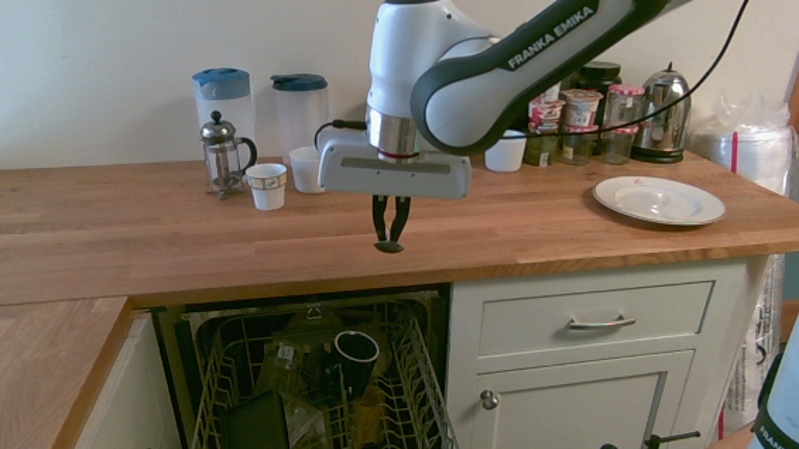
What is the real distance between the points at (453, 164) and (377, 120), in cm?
12.1
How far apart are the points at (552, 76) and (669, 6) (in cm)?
11.4
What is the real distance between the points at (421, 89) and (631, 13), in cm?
19.7
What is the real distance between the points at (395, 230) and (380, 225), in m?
0.02
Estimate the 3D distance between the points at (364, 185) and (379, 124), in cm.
10.0
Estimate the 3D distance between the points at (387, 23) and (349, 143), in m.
0.16
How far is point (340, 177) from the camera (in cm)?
74.7
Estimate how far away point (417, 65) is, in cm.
63.4
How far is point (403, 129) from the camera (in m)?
0.68
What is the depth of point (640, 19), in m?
0.49
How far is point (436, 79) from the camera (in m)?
0.55
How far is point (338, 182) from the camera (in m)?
0.75
